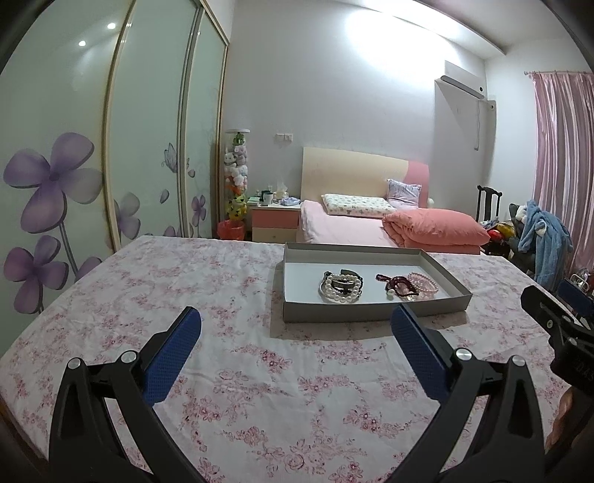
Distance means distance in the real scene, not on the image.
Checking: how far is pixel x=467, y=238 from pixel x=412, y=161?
138.3 cm
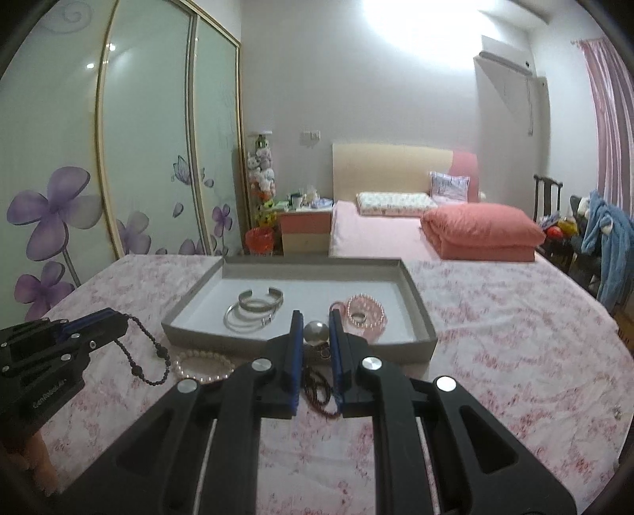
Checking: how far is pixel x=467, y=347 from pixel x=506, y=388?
8.0 cm
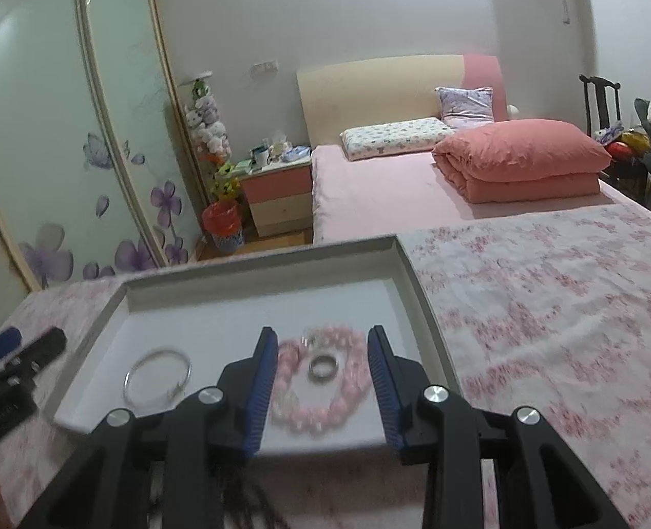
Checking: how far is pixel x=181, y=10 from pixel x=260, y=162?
136.6 cm
